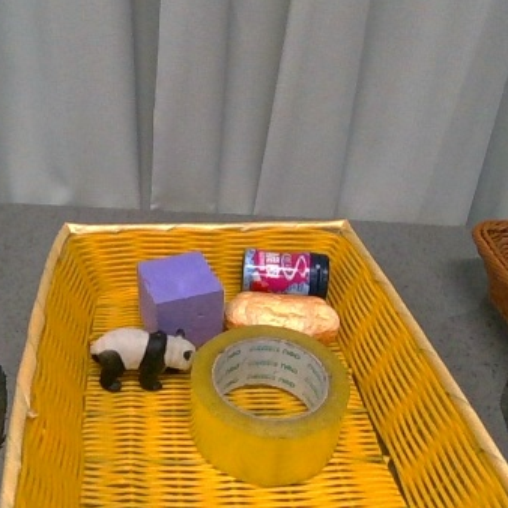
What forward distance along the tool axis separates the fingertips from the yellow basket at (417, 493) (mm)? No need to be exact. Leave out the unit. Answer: 187
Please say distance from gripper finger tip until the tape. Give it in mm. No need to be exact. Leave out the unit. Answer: 297
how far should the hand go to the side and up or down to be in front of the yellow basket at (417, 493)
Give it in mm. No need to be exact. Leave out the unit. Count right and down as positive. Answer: [136, 256]
